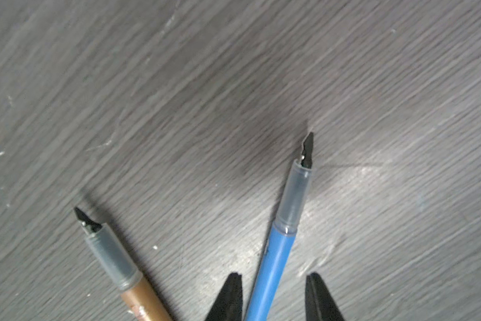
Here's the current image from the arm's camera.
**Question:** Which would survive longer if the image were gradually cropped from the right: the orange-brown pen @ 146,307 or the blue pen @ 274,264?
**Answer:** the orange-brown pen

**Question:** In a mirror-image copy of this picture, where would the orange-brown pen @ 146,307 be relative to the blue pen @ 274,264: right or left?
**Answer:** right

